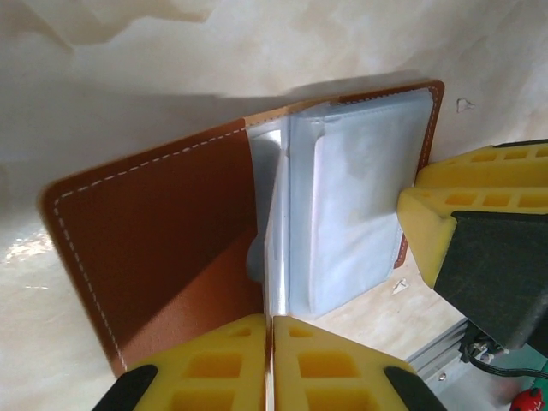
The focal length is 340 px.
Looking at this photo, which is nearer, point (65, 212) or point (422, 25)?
point (65, 212)

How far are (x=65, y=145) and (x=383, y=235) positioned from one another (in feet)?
0.43

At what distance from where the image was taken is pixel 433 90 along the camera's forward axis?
14.8 cm

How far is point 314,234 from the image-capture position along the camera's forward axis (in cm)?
13.3

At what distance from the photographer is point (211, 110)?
10.4 cm

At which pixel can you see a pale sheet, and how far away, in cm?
[271,223], 12.8 cm

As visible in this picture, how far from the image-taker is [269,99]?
0.11 m

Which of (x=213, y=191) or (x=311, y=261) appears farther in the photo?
(x=311, y=261)

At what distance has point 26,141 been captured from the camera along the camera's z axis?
8.4 cm

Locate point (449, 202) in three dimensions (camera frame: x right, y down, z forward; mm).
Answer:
(71, -2, 130)

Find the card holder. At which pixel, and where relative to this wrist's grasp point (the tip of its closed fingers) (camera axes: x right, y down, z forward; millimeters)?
(153, 231), offset (-38, -27, 16)

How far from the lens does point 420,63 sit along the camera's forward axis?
139 millimetres

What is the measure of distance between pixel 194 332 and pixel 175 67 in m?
0.10

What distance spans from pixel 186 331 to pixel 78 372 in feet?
0.13

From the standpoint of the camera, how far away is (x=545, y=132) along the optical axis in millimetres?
225

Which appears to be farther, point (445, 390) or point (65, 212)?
point (445, 390)

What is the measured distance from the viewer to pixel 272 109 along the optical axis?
0.11 meters

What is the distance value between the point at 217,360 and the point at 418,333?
0.25m

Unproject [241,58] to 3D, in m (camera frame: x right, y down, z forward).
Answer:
(-0.008, -0.045, 0.101)
